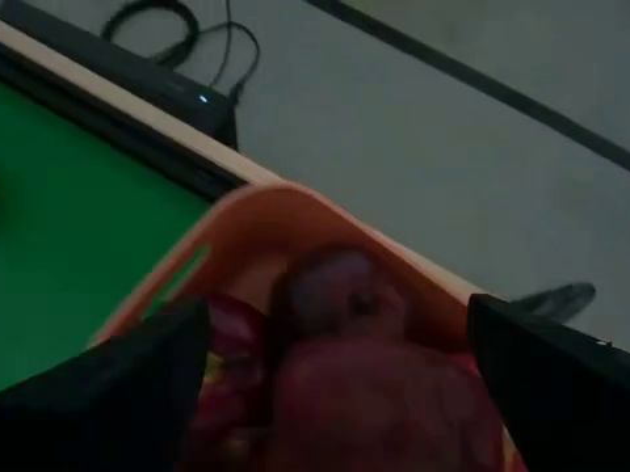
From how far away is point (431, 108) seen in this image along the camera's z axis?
1.340 meters

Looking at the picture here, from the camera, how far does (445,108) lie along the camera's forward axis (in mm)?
1347

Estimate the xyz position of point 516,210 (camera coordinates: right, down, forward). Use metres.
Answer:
(0.591, -0.075, 1.273)

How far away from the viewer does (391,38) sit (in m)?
1.396

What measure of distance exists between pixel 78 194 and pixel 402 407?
9.35 inches

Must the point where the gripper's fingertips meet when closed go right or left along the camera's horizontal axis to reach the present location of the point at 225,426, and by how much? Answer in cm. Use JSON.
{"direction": "left", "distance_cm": 4.4}

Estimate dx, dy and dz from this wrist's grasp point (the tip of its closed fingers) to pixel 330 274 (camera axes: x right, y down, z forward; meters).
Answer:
(-0.001, -0.002, 0.078)

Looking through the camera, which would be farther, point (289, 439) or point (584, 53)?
point (584, 53)

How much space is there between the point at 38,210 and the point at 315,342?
0.690 ft

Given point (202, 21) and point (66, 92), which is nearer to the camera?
point (66, 92)

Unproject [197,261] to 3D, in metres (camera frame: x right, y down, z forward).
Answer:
(-0.056, 0.012, 0.203)

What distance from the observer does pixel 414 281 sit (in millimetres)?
195

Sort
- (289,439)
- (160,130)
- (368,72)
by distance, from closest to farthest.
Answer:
(289,439)
(160,130)
(368,72)

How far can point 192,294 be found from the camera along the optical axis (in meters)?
0.216

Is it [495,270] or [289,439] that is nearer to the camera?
[289,439]

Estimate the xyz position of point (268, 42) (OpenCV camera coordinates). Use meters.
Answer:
(-0.146, -0.605, 1.339)

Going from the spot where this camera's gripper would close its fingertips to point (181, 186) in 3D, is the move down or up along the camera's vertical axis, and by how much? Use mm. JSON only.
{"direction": "up", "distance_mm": 52}

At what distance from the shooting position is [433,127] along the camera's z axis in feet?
4.330

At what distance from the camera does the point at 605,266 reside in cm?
124.9

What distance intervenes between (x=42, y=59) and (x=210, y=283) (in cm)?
19.9

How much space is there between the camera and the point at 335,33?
1.381 metres

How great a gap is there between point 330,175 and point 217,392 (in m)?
1.081

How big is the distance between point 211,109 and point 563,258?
3.501 ft

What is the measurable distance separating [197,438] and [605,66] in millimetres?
1802

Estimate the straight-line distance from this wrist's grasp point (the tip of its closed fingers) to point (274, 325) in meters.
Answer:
0.085

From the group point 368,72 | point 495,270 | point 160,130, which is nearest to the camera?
point 160,130

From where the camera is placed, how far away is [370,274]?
0.616 ft
